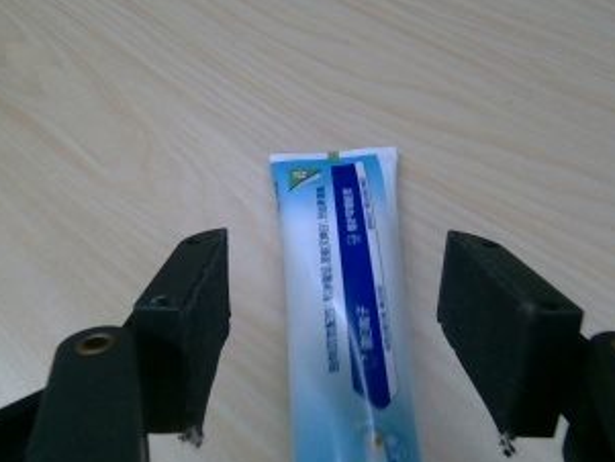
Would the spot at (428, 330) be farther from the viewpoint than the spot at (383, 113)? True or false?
False
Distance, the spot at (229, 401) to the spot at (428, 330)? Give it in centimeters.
7.9 centimetres
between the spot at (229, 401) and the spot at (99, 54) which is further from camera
The spot at (99, 54)
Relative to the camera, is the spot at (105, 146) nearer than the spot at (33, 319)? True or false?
False
